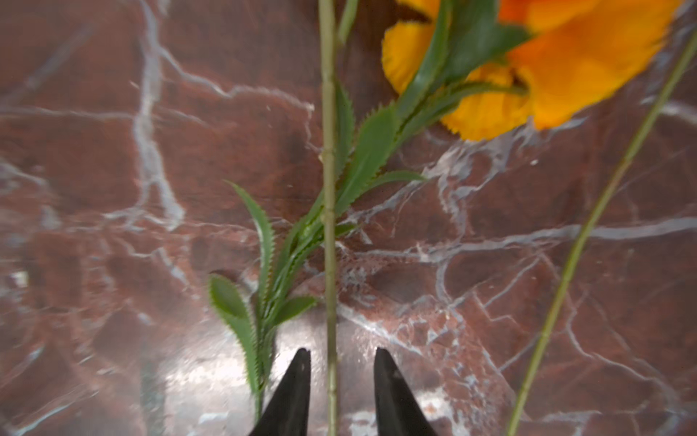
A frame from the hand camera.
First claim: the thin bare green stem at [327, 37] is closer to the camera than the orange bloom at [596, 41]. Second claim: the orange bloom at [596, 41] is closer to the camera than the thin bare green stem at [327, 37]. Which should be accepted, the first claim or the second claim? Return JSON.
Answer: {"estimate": "the second claim"}
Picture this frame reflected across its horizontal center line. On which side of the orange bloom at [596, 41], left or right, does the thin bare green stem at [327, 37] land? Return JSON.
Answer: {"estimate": "left"}
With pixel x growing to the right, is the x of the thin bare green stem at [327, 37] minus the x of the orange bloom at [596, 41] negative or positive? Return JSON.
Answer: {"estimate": "negative"}
